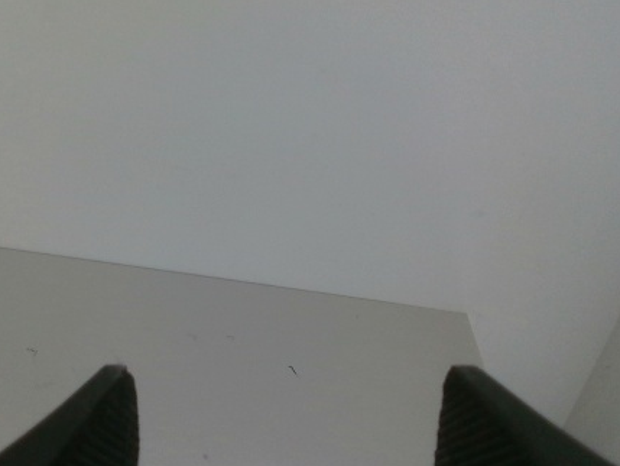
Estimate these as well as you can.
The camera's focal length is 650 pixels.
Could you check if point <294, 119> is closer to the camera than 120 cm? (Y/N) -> Y
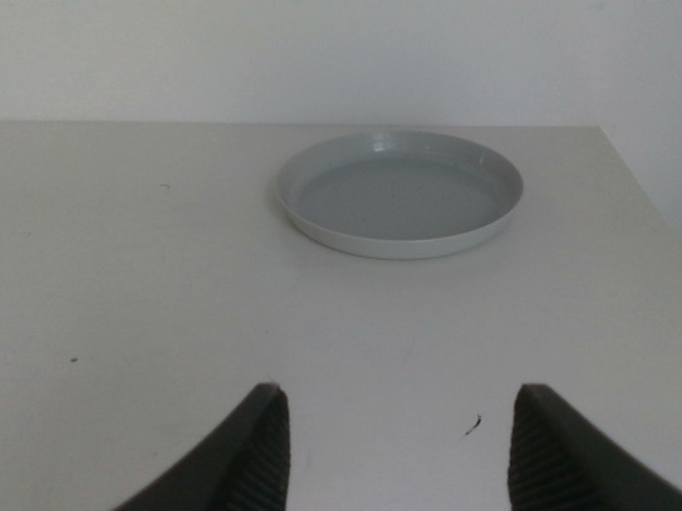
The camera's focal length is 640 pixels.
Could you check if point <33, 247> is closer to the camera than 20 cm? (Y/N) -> N
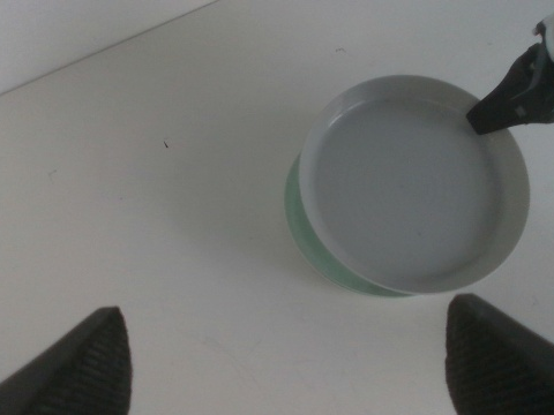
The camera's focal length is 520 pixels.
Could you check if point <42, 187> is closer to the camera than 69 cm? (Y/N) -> Y
